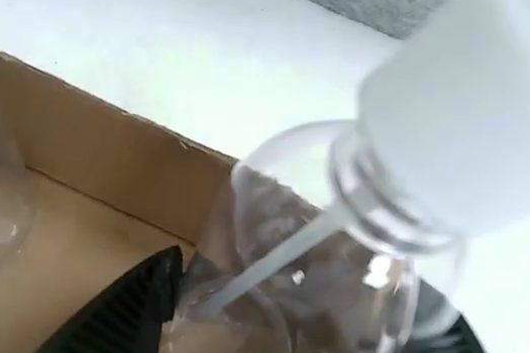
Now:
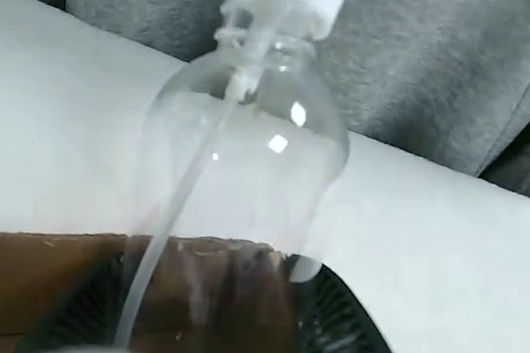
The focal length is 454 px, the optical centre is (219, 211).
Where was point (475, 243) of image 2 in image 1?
out of view
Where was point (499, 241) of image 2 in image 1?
out of view
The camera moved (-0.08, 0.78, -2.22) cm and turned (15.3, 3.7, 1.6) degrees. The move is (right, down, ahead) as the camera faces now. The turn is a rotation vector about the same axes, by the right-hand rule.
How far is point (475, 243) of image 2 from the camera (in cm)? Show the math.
In image 1: out of view, so can't triangulate
Estimated depth ≈ 25.2 cm
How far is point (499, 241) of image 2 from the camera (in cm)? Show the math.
In image 1: out of view, so can't triangulate
Estimated depth ≈ 25.7 cm
